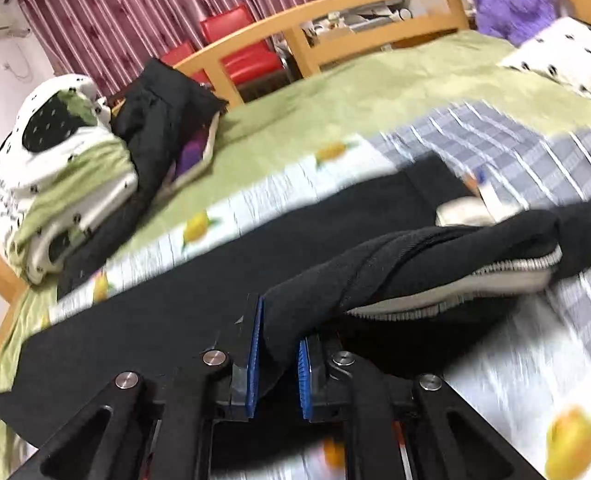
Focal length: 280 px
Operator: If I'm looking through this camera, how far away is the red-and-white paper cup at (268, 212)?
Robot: I don't see the red-and-white paper cup anywhere in the frame.
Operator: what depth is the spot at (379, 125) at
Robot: It's 0.471 meters away.
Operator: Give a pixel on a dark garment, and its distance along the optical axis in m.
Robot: (161, 123), 0.556 meters
